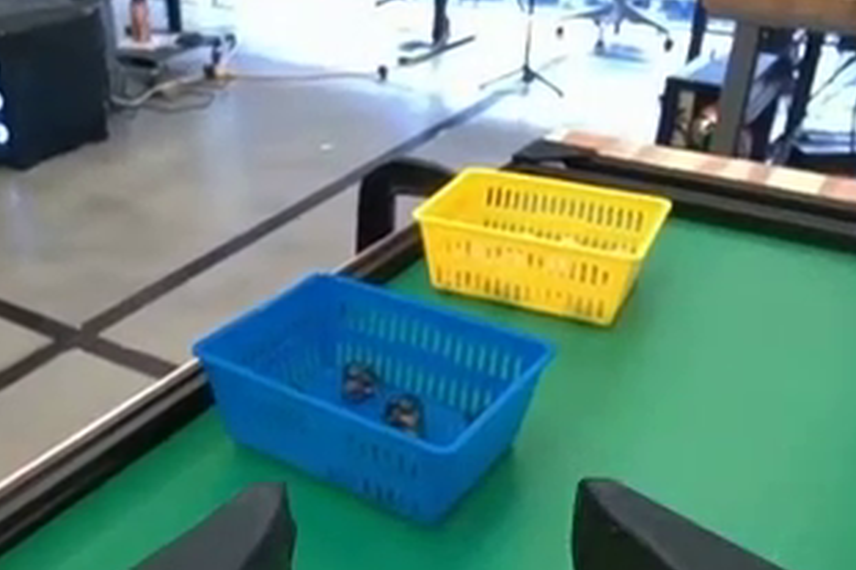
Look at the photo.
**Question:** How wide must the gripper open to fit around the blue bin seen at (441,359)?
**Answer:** 166 mm

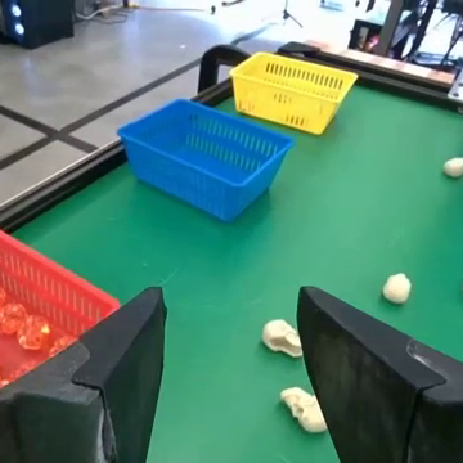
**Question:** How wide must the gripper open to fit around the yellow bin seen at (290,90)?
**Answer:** 147 mm

